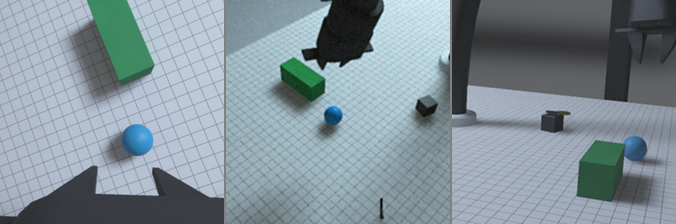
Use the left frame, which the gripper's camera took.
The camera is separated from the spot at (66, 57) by 27.9 cm.
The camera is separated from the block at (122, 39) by 22.7 cm.
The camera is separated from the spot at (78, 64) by 27.7 cm.
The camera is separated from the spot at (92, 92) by 27.4 cm.
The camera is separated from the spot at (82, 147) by 27.3 cm.
